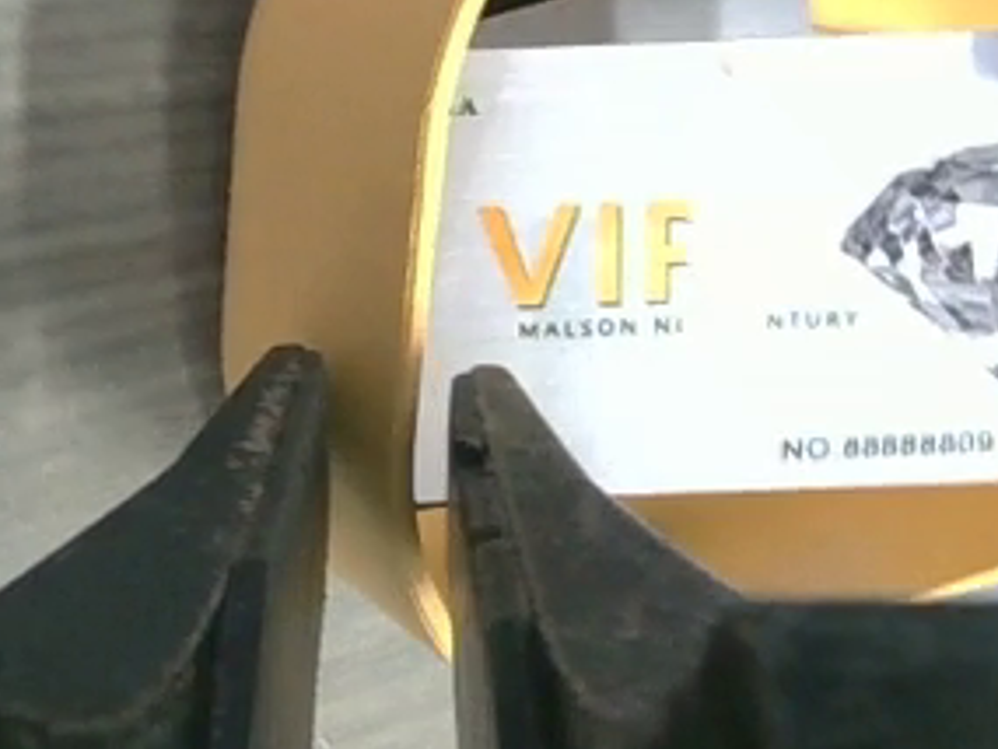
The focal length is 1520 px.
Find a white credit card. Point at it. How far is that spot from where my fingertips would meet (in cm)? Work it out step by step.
Where the fingertips would meet: at (381, 383), depth ≈ 14.9 cm
White credit card: at (740, 211), depth ≈ 15.7 cm
Ahead = object depth - fingertip depth = 15.7 - 14.9 = 0.8 cm
Right of the fingertips ≈ 3.7 cm
Down from the fingertips ≈ -1.7 cm
Straight-line distance = sqrt(ahead^2 + right^2 + down^2) = sqrt(0.8^2 + 3.7^2 + (-1.7)^2) = 4.1 cm
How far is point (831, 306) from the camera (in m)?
0.160
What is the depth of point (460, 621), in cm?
12.4
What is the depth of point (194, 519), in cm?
9.8
